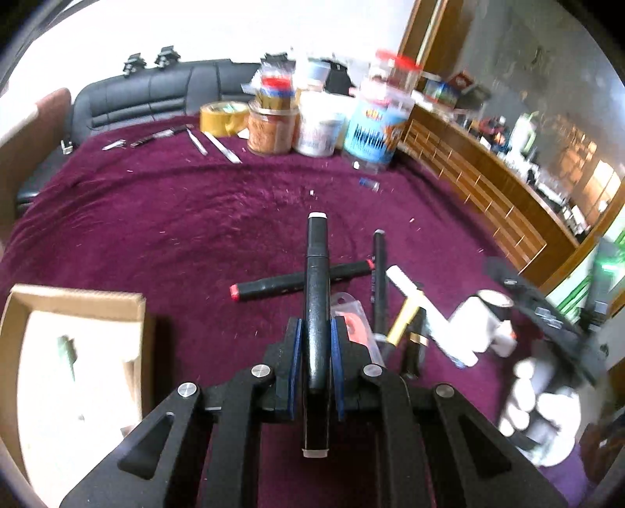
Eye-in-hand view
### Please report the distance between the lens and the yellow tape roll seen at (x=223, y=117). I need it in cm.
It's about 38.0 cm away.

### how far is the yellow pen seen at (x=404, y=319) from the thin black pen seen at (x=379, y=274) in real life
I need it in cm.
Around 5.6 cm, point to point.

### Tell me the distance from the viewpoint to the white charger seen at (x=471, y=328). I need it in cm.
21.0 cm.

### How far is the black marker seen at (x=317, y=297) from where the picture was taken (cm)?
It's roughly 12.5 cm from the lens.

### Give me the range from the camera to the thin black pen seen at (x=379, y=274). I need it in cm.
About 24.8 cm from the camera.

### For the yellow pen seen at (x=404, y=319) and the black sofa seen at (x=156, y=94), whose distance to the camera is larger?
Farther: the black sofa

